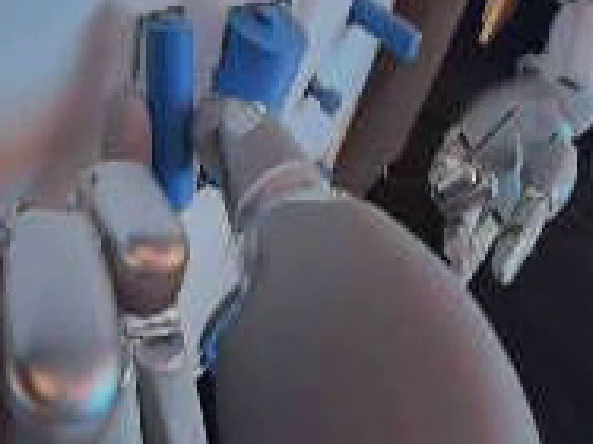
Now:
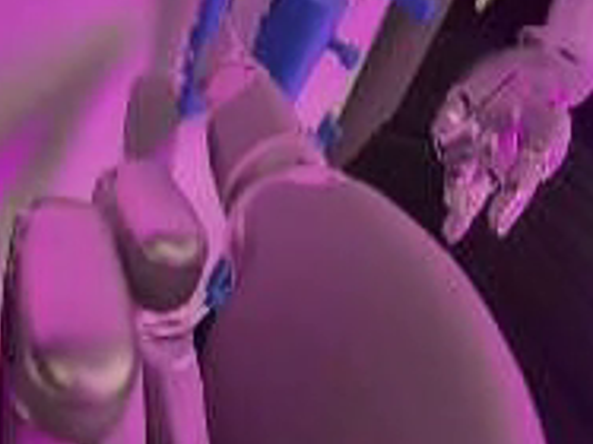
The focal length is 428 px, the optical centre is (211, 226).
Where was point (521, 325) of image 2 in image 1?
[537, 363]
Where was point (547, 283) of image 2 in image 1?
[562, 318]
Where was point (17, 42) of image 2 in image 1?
out of view
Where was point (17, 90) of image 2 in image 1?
out of view
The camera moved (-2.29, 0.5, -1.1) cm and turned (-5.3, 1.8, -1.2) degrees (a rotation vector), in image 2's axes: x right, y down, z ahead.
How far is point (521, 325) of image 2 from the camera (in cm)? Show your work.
In image 1: (537, 363)
Lens distortion: too large to triangulate
Depth ≈ 108.4 cm
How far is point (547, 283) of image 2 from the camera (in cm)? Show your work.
In image 1: (562, 318)
Lens distortion: too large to triangulate
Depth ≈ 119.8 cm
